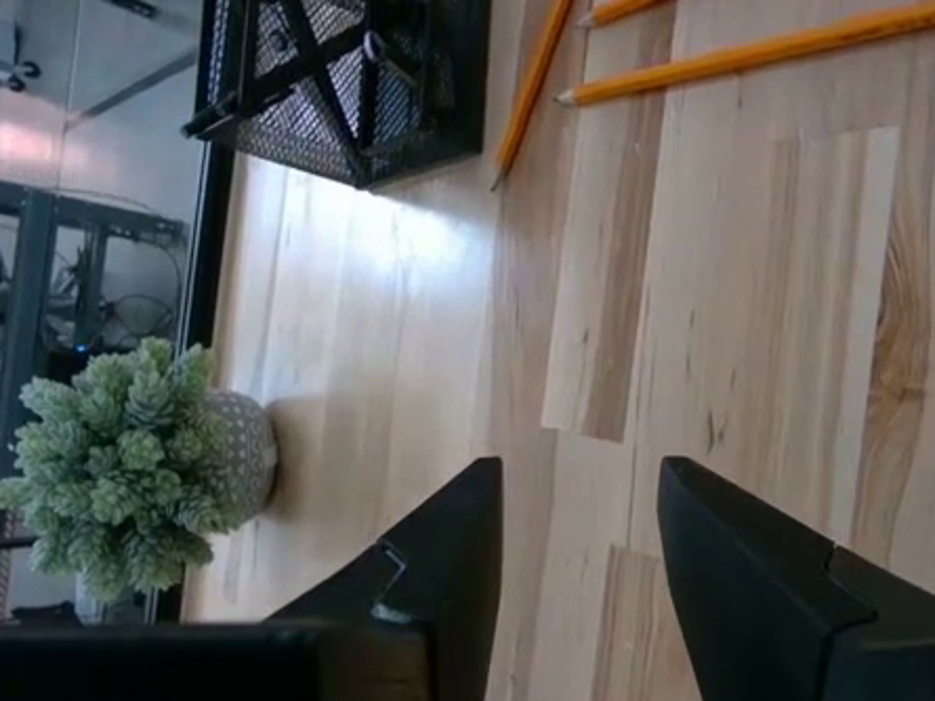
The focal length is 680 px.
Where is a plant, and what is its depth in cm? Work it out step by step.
Pixel: (118, 494)
Endpoints: (85, 370), (141, 588)
Apparent size = √((141 - 85)² + (588 - 370)²) = 225 px
True size ≈ 12.6 cm
Depth = focal length × true size / apparent size = 680 × 12.6 / 225 = 38.1 cm
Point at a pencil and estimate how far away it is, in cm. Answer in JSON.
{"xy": [879, 26], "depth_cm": 20.6}
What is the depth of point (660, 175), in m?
0.261
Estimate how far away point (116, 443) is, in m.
0.366
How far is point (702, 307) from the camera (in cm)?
24.4
